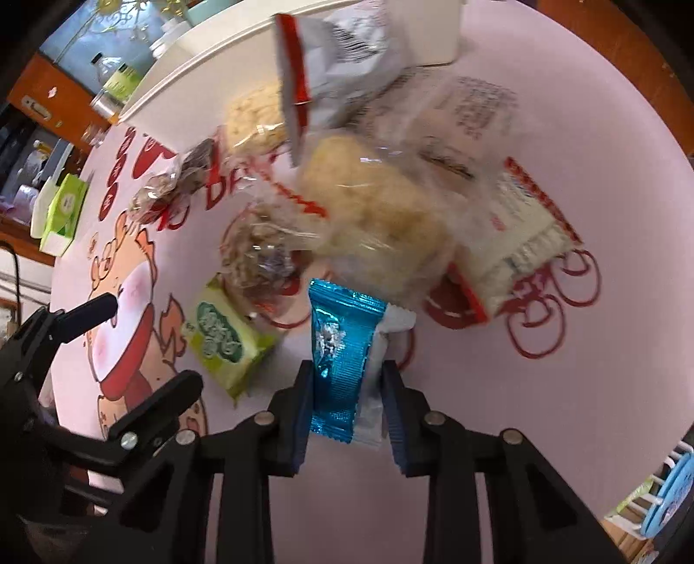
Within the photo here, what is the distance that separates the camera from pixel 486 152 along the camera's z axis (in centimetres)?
9.5

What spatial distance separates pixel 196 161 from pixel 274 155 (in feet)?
0.221

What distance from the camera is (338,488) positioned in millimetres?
124

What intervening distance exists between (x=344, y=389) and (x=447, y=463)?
0.176ft

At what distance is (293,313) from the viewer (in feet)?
0.482

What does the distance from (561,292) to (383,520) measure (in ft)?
0.548

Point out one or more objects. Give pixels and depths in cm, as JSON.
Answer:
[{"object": "blue packet", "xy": [342, 360], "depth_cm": 9.9}]

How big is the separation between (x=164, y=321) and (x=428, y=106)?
8.85 inches

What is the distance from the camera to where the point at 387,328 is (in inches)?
4.09

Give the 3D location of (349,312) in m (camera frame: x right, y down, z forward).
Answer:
(0.001, 0.005, 0.102)

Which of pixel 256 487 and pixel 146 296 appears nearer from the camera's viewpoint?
pixel 256 487

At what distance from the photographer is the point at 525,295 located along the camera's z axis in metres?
0.120

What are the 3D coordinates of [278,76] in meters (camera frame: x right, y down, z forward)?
(-0.056, -0.179, 0.152)

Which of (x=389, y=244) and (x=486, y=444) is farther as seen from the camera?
(x=389, y=244)

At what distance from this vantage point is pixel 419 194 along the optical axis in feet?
0.306

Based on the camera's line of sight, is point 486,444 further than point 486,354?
No

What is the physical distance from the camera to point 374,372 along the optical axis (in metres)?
0.103

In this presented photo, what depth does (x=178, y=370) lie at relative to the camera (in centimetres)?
15.9
